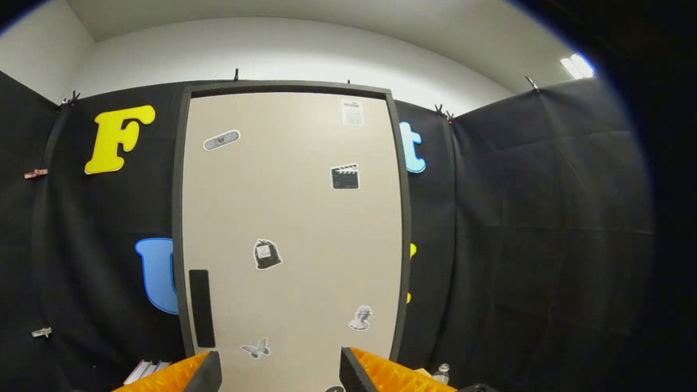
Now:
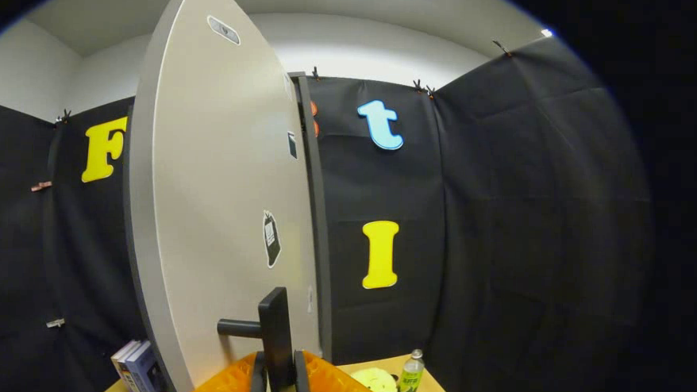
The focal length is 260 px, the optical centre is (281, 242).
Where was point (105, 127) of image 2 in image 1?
[118, 115]
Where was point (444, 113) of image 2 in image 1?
[461, 140]
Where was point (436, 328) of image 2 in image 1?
[439, 342]
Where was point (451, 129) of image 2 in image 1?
[467, 156]
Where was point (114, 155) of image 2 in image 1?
[127, 146]
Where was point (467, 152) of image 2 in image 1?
[481, 180]
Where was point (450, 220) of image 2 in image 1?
[458, 242]
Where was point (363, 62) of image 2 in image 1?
[391, 82]
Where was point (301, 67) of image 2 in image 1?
[333, 81]
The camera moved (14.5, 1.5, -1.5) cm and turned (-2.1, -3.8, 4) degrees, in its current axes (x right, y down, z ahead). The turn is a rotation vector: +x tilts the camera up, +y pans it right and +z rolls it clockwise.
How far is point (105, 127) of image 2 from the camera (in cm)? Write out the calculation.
Same point in image 1: (118, 115)
Lens distortion: too large to triangulate
Depth ≈ 83.1 cm
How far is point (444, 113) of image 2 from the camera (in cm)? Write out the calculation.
Same point in image 1: (461, 140)
Lens distortion: too large to triangulate
Depth ≈ 88.6 cm
